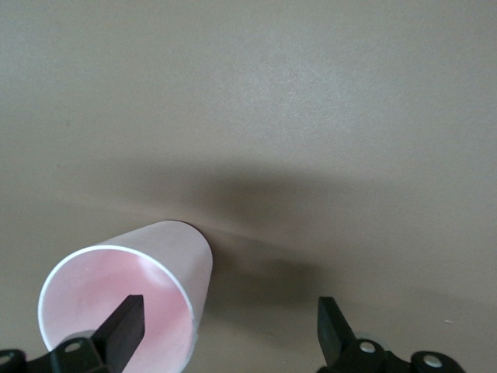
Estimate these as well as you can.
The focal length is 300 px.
For the fingertips to be even with the pink cup at (115, 281), the arm must advance 3 cm.
The arm's lateral step to align the jaws with the pink cup at (115, 281) is 8 cm left.
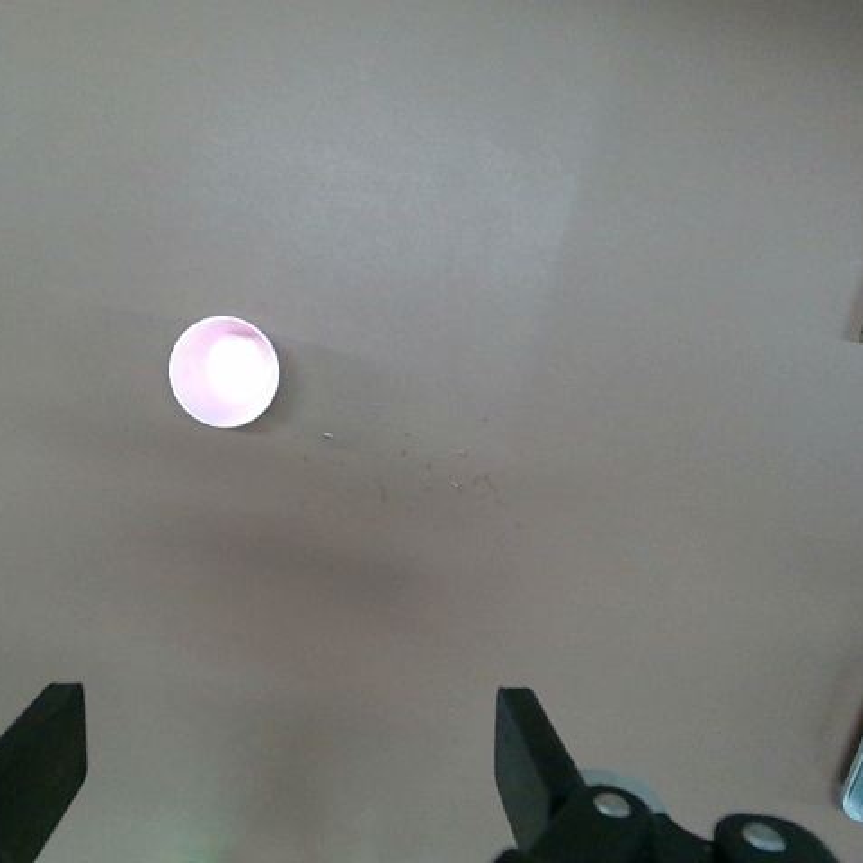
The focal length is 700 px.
For the fingertips to be even with the cup, the arm must advance 40 cm.
The arm's lateral step to align the jaws with the cup is 8 cm left.
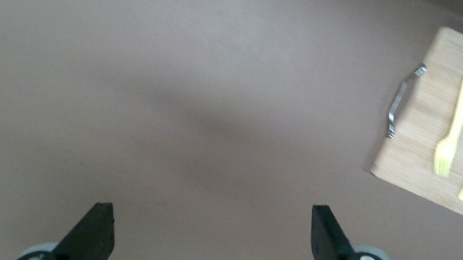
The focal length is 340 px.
For the fingertips to be even with the metal handle at (396, 100), the arm must advance 33 cm.
The arm's lateral step to align the jaws with the metal handle at (396, 100) is 25 cm right.
